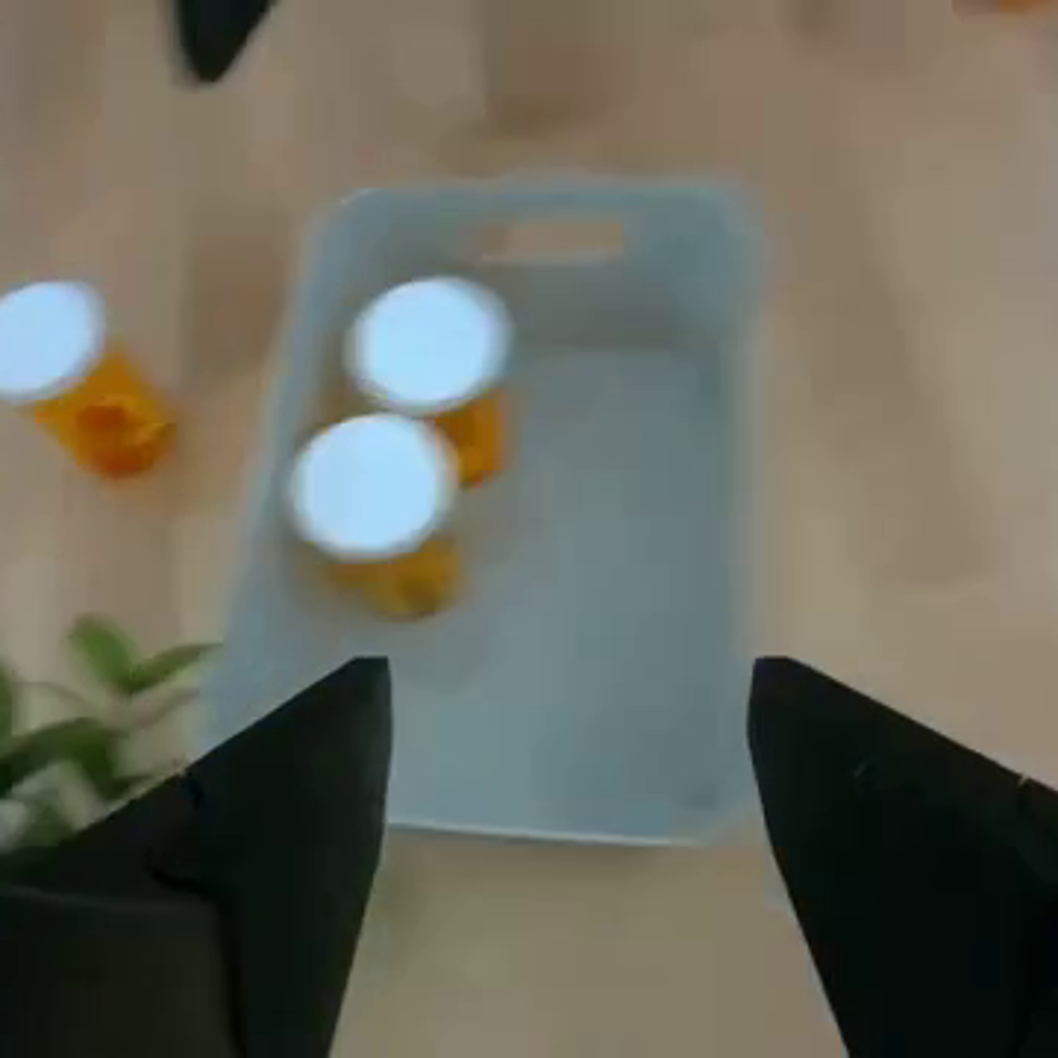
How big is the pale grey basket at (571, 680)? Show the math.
Real size ~ 19.5 cm
Opposite edges: (477, 830), (488, 184)
Apparent size = sqrt((488 - 477)**2 + (830 - 184)**2) = 646 px
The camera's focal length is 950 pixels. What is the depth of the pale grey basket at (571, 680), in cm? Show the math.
Depth = focal length * real size / apparent size = 950 * 19.5 / 646 = 28.7 cm
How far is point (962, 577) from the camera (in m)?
0.291
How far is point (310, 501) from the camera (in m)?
0.263
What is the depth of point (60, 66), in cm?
45.6
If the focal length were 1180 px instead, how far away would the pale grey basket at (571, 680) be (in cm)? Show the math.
Depth = focal length * real size / apparent size = 1180 * 19.5 / 646 = 35.6 cm
